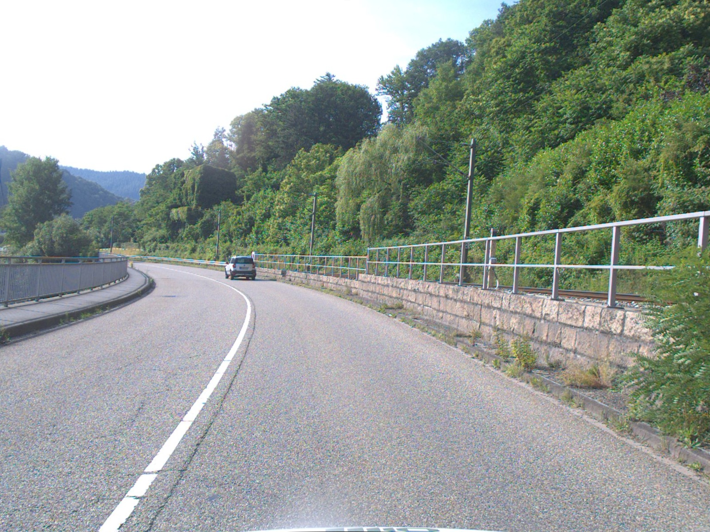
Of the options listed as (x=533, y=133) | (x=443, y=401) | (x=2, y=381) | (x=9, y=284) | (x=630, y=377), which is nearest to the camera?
(x=630, y=377)

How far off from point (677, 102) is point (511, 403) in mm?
28157

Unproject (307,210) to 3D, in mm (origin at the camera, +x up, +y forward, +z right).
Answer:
(5836, 79331, -5265)

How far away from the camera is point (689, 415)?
6.20m

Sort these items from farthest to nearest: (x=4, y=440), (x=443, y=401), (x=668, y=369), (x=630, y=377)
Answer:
1. (x=443, y=401)
2. (x=630, y=377)
3. (x=668, y=369)
4. (x=4, y=440)

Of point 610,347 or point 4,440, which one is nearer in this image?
point 4,440

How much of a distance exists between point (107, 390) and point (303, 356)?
154 inches

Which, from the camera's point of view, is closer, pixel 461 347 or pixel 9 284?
pixel 461 347

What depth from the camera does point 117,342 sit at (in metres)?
13.1

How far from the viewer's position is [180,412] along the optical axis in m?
7.15

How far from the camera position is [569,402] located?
804cm

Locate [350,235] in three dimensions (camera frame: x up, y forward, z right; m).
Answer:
(2.87, 69.89, -0.39)

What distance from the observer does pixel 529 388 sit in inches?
352

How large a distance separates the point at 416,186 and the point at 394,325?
40.9 metres

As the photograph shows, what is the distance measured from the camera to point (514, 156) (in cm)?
4915

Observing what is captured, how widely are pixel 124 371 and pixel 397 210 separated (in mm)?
50992

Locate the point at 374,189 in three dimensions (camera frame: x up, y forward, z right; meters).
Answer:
(6.28, 62.19, 1.71)

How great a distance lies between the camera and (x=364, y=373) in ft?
32.6

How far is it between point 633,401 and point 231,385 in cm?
457

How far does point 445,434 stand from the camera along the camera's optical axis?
6.40 m

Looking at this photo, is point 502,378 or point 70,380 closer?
point 70,380

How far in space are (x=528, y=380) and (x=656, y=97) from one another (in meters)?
31.4

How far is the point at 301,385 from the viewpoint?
8.87 m
